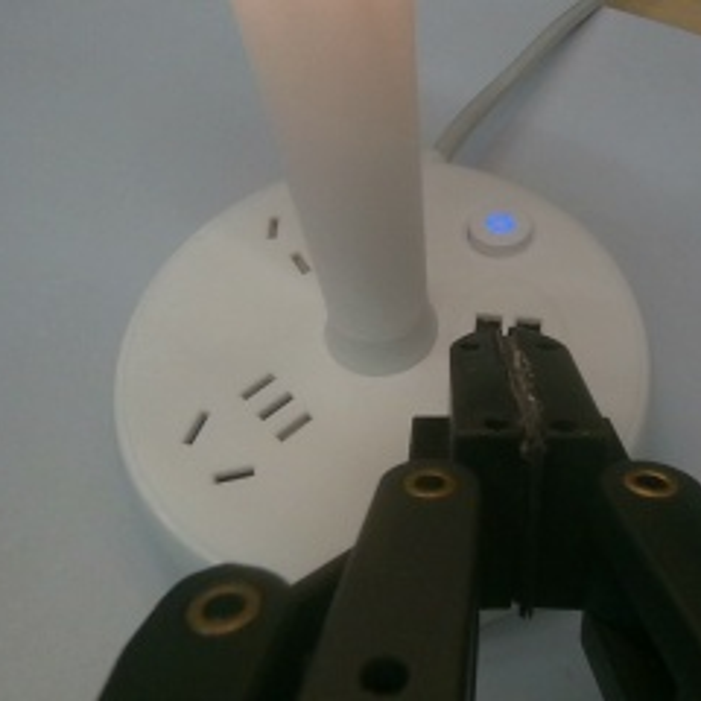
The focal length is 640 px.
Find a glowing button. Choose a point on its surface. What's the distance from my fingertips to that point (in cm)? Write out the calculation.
Where the fingertips would meet: pixel (490, 387), depth: about 11.2 cm
Glowing button: pixel (498, 226), depth: about 15.4 cm
Forward = object depth - fingertip depth = 15.4 - 11.2 = 4.2 cm
Right of the fingertips: about 0.5 cm
Down from the fingertips: about -3.6 cm
Distance = sqrt(forward^2 + right^2 + down^2) = sqrt(4.2^2 + 0.5^2 + (-3.6)^2) = 5.6 cm
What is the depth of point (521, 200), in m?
0.163
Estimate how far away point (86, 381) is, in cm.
16.7
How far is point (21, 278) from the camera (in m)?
0.188
